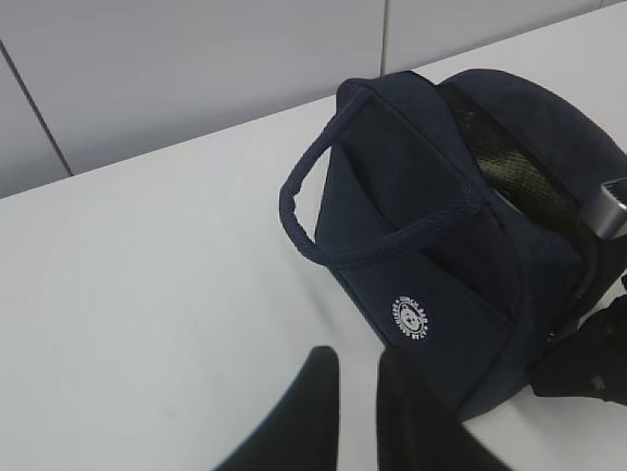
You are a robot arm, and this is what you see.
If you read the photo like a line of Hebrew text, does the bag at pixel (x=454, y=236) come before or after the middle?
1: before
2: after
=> 1: before
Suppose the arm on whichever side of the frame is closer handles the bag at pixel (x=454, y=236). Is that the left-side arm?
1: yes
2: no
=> 2: no
